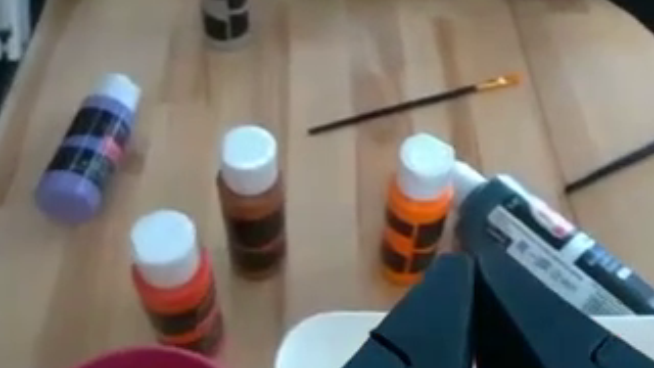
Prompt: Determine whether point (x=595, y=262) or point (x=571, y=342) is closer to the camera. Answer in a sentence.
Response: Comparing point (x=595, y=262) and point (x=571, y=342), the smaller distance from the camera belongs to point (x=571, y=342).

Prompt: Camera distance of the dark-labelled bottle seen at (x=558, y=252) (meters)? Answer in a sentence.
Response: Along the camera's viewing axis, the dark-labelled bottle seen at (x=558, y=252) is 0.348 metres out.

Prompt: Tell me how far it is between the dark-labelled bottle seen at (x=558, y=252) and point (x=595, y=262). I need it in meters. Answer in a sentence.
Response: A string stretched from the dark-labelled bottle seen at (x=558, y=252) to point (x=595, y=262) would measure 0.020 metres.

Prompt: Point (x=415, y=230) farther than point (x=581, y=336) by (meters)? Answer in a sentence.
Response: Compared with point (x=581, y=336), point (x=415, y=230) is farther from the lens by 0.273 metres.

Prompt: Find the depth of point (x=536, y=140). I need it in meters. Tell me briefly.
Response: Point (x=536, y=140) sits 0.463 metres from the camera.

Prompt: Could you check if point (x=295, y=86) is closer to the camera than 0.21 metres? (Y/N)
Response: N

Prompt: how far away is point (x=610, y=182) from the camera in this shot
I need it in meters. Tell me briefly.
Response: The image puts point (x=610, y=182) at a depth of 0.440 metres.

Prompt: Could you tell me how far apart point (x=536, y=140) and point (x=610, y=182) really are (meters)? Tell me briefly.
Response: Point (x=536, y=140) and point (x=610, y=182) are 0.060 metres apart.

